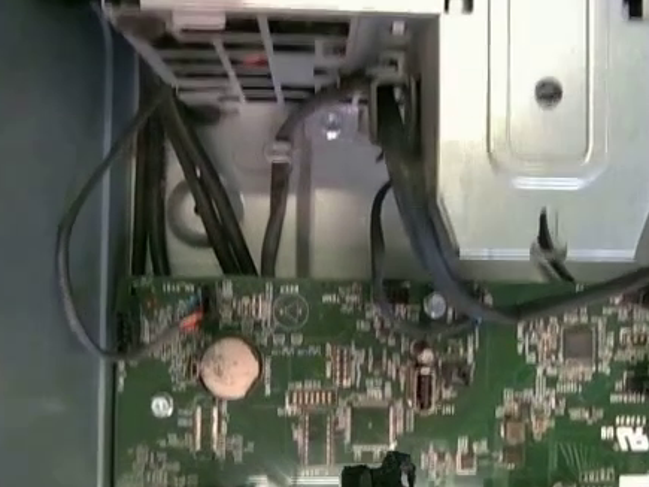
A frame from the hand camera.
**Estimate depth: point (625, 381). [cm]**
20.9 centimeters.

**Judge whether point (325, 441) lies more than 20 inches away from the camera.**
No.

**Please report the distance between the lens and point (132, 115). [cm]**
20.8 centimeters.

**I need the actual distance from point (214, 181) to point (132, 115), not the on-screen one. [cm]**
3.6 centimeters.

